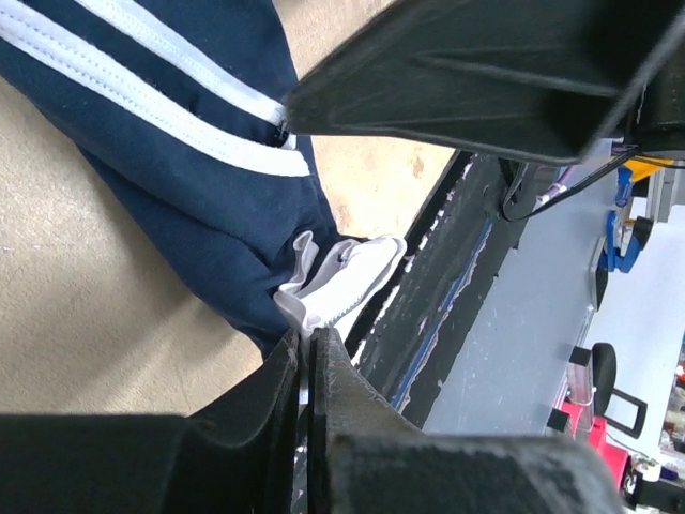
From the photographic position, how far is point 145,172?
0.12 m

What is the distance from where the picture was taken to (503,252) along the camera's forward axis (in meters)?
0.39

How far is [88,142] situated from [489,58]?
0.335 ft

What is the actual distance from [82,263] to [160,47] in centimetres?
6.6

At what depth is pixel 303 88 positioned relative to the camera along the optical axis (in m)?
0.11

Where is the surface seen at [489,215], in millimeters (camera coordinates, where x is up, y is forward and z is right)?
(32, 357, 114)

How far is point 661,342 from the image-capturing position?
2.40m

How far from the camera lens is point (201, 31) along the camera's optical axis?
0.14m

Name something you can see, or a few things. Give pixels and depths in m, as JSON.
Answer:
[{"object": "navy cloth", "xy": [189, 170], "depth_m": 0.128}]

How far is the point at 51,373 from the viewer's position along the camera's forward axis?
0.428 ft

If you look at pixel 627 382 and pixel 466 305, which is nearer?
pixel 466 305

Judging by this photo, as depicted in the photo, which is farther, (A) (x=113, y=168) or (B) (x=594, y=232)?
(B) (x=594, y=232)

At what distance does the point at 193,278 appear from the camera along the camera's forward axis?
5.57 inches

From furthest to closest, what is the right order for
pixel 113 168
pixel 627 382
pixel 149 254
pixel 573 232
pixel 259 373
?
1. pixel 627 382
2. pixel 573 232
3. pixel 149 254
4. pixel 113 168
5. pixel 259 373

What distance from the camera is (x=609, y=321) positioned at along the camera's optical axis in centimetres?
253.8

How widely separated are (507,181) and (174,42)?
0.29 m

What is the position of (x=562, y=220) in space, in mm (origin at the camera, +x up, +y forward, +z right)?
(43, 536, 257)

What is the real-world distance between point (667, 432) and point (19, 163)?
302.4 cm
